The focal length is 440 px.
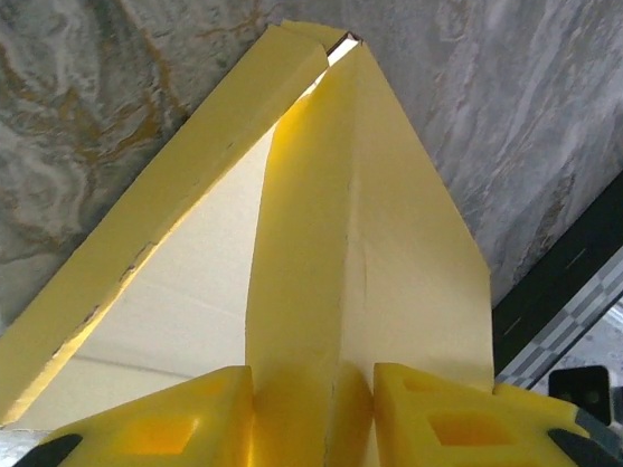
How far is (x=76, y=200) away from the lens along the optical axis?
0.413ft

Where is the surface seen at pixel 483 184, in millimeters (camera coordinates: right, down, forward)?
(100, -28, 256)

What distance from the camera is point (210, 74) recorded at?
126mm

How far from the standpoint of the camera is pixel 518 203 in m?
0.300

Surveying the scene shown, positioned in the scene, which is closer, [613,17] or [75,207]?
[75,207]

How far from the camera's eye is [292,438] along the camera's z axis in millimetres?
80

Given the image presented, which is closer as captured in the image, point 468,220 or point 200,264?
point 200,264

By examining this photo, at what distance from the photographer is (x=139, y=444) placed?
0.069 meters

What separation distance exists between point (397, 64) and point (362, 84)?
0.064m

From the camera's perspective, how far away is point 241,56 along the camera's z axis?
12.7cm

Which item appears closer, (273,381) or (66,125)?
(273,381)

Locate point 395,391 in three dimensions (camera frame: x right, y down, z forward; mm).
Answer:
(14, 27, 76)

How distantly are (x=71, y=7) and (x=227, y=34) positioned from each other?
0.040m

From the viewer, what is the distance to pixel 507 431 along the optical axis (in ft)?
0.212

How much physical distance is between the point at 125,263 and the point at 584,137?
30.4 centimetres

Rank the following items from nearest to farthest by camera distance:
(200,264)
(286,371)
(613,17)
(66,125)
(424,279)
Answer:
1. (286,371)
2. (66,125)
3. (424,279)
4. (200,264)
5. (613,17)

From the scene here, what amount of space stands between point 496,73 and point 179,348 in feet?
0.621

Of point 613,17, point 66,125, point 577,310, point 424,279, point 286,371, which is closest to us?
point 286,371

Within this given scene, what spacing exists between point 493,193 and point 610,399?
14.9cm

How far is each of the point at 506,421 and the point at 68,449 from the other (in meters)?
0.063

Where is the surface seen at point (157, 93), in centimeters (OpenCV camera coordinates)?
(-4.3, -3.9, 12.0)

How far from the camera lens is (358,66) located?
10.9 centimetres

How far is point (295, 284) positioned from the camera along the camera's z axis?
3.87 inches
